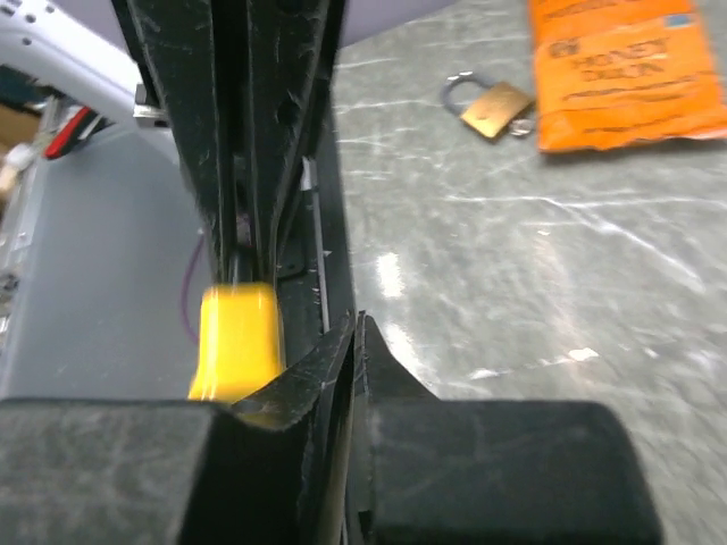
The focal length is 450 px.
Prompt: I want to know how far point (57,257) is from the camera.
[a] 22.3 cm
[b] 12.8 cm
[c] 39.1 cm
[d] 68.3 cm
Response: [d] 68.3 cm

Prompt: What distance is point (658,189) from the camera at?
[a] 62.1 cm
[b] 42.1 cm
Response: [b] 42.1 cm

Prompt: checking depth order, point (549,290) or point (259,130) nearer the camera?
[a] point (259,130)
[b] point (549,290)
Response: [a] point (259,130)

